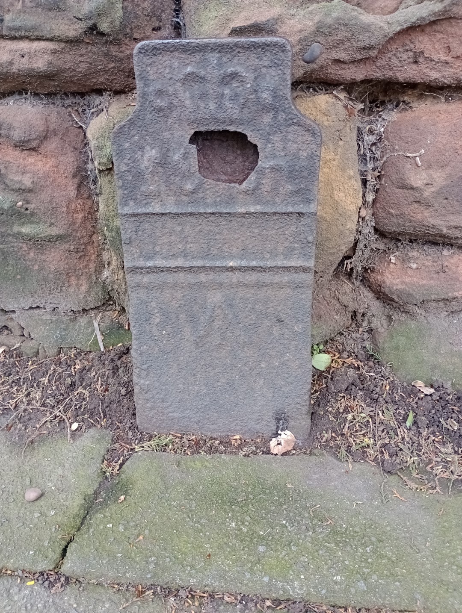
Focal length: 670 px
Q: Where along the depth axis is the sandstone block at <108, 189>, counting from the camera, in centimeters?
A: about 95.0 cm
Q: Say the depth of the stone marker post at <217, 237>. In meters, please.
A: about 0.853 m
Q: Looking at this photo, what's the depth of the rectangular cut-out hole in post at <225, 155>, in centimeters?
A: about 83.6 cm
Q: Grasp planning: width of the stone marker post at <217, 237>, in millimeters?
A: about 240 mm
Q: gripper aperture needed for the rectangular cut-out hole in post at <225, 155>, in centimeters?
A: about 8.8 cm
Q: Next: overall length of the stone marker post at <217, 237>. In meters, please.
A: about 0.495 m
